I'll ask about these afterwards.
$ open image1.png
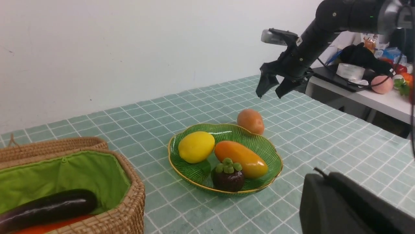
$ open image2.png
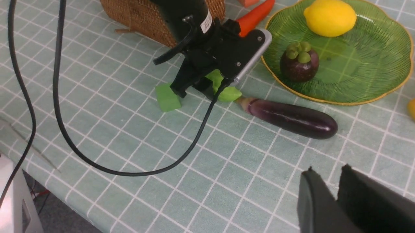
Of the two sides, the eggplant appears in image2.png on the right.
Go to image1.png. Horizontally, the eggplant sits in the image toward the left.
